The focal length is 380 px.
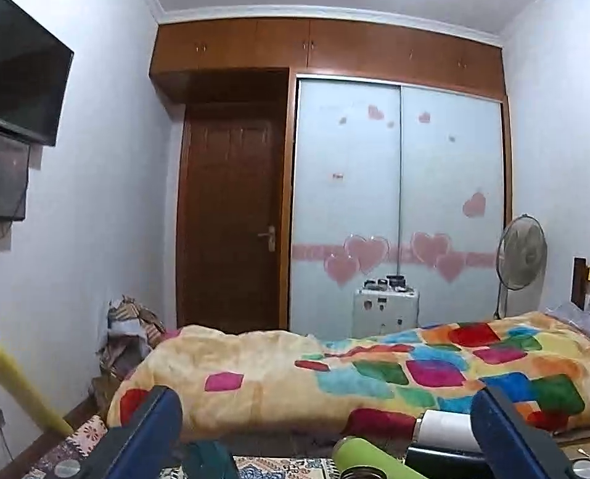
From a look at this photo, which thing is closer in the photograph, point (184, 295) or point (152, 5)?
point (152, 5)

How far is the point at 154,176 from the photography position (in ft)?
8.88

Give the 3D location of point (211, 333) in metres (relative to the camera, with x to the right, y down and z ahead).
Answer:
(-0.254, 0.274, 1.090)

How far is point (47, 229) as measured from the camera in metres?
1.39

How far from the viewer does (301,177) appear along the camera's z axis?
95.38 inches

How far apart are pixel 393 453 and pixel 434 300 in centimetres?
179.3

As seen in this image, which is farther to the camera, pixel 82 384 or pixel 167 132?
pixel 167 132

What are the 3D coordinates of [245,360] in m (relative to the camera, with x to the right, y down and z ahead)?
(-0.132, 0.314, 0.949)

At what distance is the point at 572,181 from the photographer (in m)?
1.64

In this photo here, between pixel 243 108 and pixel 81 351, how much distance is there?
223.8 centimetres

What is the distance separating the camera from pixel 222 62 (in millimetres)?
2382

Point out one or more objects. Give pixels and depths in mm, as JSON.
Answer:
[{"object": "black cup", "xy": [447, 470], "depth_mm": 390}, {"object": "colourful quilt", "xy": [389, 375], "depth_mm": 930}, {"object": "teal cup", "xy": [211, 476], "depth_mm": 385}]

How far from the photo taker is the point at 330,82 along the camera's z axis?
2.42 m

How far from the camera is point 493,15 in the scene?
2.04 m

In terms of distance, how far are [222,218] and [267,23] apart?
1549mm

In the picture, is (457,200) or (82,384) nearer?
(82,384)

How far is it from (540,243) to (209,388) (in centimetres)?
192.7

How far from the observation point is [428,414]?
0.50 meters
